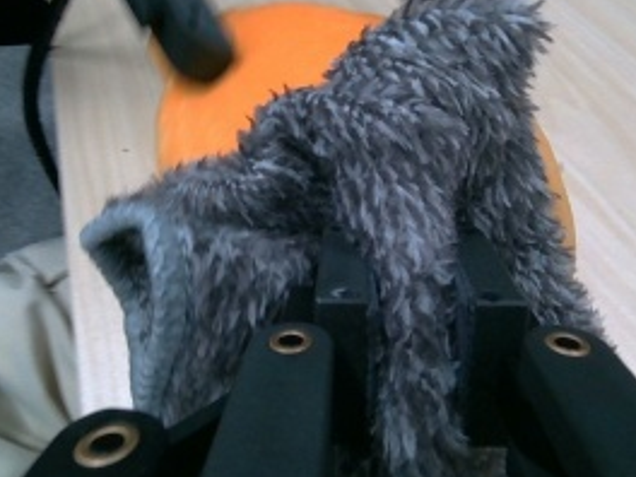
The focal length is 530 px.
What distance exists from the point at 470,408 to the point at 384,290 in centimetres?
2.1

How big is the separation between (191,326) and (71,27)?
31.6 centimetres

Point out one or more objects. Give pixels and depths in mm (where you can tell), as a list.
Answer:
- orange plush ball (280, 54)
- grey fuzzy cloth (415, 87): 84 mm

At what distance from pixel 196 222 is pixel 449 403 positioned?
51 millimetres

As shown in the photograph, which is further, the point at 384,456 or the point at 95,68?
the point at 95,68

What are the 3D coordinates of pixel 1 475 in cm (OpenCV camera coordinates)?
(-16.2, 12.1, 28.1)

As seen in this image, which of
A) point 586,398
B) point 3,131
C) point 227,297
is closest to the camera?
point 586,398

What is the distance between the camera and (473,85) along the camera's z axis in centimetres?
8.6

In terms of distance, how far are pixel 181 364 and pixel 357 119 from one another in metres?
0.05

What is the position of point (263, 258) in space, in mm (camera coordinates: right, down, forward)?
(-9, 3, 90)

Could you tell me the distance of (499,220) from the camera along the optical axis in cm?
9.4

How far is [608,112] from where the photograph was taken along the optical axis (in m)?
0.26

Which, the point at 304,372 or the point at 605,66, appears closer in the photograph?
the point at 304,372

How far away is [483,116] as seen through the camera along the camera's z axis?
87mm

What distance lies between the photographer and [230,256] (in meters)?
0.09

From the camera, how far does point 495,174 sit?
91mm

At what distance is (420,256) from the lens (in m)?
0.08

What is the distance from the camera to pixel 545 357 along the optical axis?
0.07 metres
